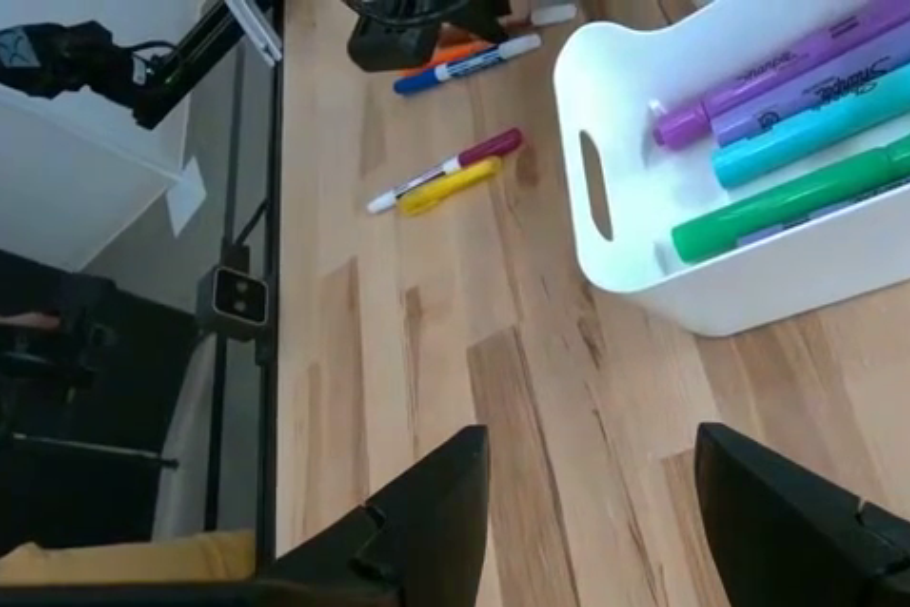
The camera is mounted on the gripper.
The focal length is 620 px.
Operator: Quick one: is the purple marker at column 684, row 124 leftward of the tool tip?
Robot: No
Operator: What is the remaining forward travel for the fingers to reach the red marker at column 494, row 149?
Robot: 31.6 cm
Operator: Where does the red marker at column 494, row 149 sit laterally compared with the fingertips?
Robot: 4.1 cm left
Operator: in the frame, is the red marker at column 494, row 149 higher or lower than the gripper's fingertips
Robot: Higher
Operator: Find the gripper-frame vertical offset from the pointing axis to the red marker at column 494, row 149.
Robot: 3.2 cm up
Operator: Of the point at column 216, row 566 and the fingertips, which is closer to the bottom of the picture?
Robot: The point at column 216, row 566
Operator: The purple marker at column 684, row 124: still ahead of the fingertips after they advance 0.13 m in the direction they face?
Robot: Yes
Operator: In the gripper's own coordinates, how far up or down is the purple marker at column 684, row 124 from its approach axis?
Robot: 4.9 cm up
